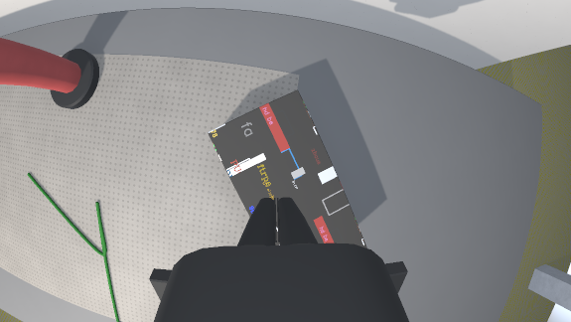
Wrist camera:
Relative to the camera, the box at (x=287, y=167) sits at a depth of 10.6 inches.
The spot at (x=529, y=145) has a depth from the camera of 16.4 inches.
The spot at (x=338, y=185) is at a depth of 11.0 inches.
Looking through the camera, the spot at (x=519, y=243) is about 17.0 inches away.
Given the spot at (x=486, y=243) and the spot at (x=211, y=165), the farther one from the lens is the spot at (x=486, y=243).
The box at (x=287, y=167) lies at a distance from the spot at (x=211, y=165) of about 4.4 inches.
